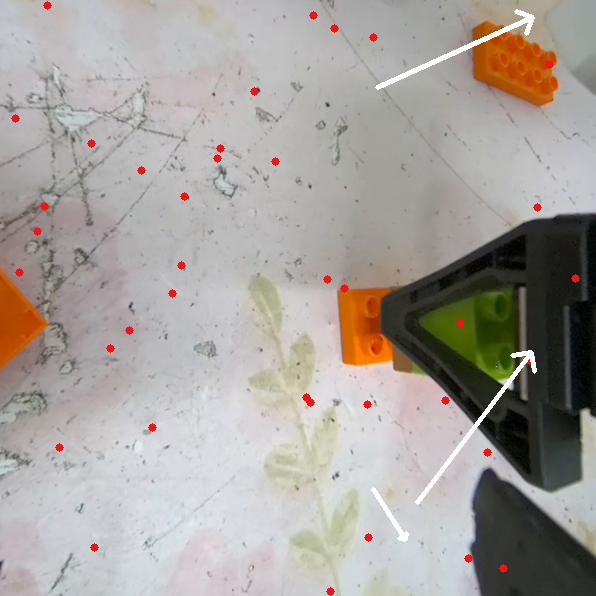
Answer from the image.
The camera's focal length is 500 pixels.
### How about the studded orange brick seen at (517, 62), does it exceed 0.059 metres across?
No

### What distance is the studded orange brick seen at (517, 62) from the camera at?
0.297 metres

